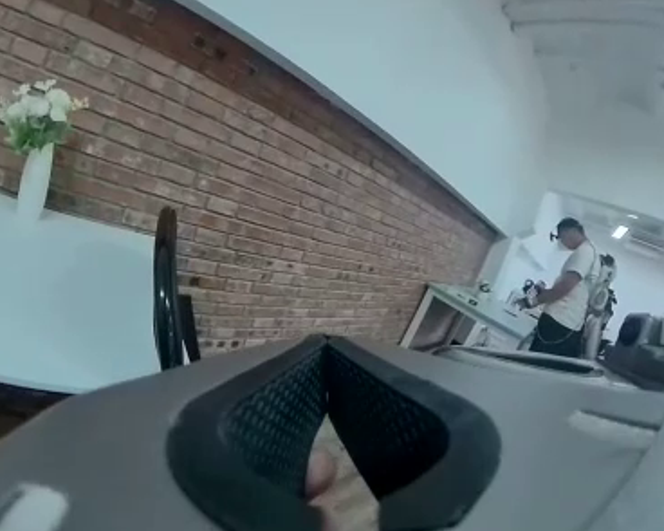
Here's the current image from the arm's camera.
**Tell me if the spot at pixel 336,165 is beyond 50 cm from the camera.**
Yes

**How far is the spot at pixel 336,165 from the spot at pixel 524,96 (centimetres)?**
Estimated: 203.6 cm.

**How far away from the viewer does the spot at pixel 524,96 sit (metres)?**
1.768 m, roughly.

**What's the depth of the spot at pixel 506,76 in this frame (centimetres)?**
Depth: 146.9 cm.

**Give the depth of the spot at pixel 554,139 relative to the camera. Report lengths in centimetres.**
244.5 cm or so.

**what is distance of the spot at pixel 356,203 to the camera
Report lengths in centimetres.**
It's 127.7 cm away.

